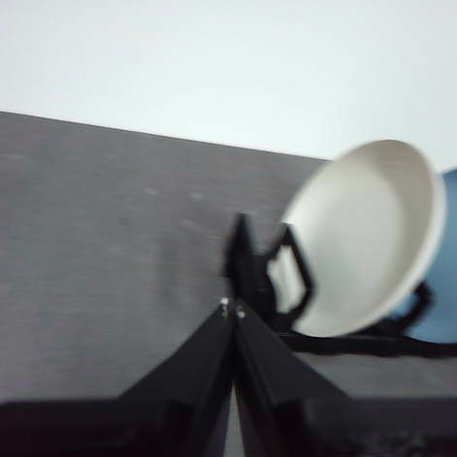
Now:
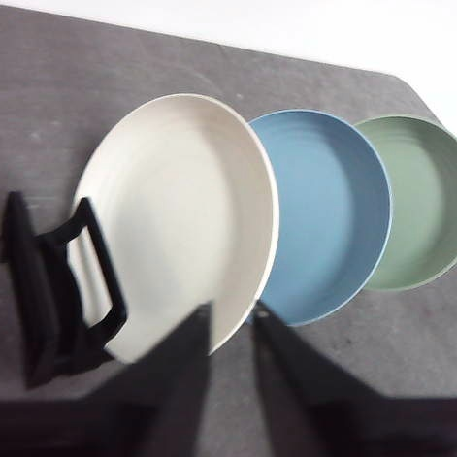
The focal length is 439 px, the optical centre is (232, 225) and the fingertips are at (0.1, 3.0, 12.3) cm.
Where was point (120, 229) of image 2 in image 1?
[316, 246]
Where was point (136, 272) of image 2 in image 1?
[323, 279]
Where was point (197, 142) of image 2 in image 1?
[382, 180]
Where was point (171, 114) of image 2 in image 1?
[364, 159]
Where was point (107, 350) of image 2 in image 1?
[293, 330]
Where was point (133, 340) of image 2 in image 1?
[316, 328]
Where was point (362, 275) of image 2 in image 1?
out of view
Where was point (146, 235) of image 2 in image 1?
[334, 253]
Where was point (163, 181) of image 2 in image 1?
[351, 212]
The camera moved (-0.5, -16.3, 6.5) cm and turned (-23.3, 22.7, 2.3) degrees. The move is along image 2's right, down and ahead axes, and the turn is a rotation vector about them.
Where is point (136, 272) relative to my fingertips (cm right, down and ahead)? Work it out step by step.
Same point in image 1: (323, 279)
Lens distortion: small
Corrected for the turn = (323, 279) rotated by (23.3, -22.7, -2.3) degrees = (143, 94)
Shift in y = 94 - 272 = -178 px
Pixels from centre = 94 - 225 = -131 px
Depth = (focal length · move down - pixels from centre · move ahead) / shift = (439 · (-16.3) - (-131) · 6.5) / (-178) = (-7155.7 - (-851.5)) / (-178) = -6304.2 / (-178) = 35.4 cm
Right of the camera = (x - centre x) · depth / focal length = (136 - 232) · 35.4 / 439 = -7.7 cm
Down from the camera = (y - centre y) · depth / focal length = (272 - 225) · 35.4 / 439 = 3.8 cm
From the fingertips = (right, down, depth) - fingertips = (-7.7, 3.8, 35.4) - (0.1, 3.0, 12.3) = (-7.8, 0.8, 23.1) cm
Is that point where the fingertips would close? no
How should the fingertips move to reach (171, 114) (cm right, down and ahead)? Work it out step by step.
Same point in image 1: (364, 159)
Lens distortion: small
Corrected for the turn = (364, 159) rotated by (23.3, -22.7, -2.3) degrees = (183, -45)
Shift in y = -45 - 114 = -159 px
Pixels from centre = -45 - 225 = -270 px
Depth = (focal length · move down - pixels from centre · move ahead) / shift = (439 · (-16.3) - (-270) · 6.5) / (-159) = (-7155.7 - (-1755)) / (-159) = -5400.7 / (-159) = 34.0 cm
Right of the camera = (x - centre x) · depth / focal length = (171 - 232) · 34.0 / 439 = -4.7 cm
Down from the camera = (y - centre y) · depth / focal length = (114 - 225) · 34.0 / 439 = -8.6 cm
From the fingertips = (right, down, depth) - fingertips = (-4.7, -8.6, 34.0) - (0.1, 3.0, 12.3) = (-4.8, -11.6, 21.7) cm
Is that point where the fingertips would close? no
